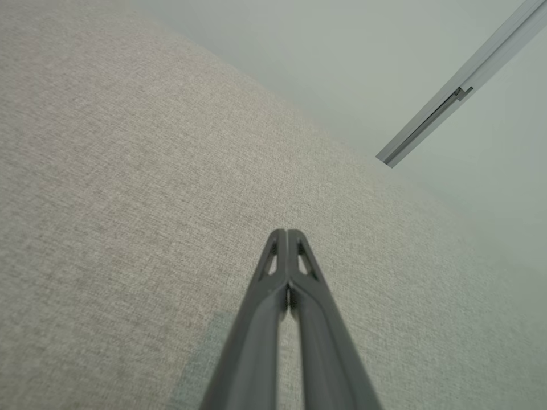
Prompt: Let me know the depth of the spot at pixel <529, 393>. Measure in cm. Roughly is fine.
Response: about 23cm

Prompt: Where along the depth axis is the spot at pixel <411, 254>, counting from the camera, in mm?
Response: about 258mm

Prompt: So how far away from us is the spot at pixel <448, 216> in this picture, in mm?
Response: about 370mm

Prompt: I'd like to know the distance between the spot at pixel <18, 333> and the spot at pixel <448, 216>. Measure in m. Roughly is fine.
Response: about 0.43m

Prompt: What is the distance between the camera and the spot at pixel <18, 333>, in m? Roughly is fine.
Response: about 0.11m

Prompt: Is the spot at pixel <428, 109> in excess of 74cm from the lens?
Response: no

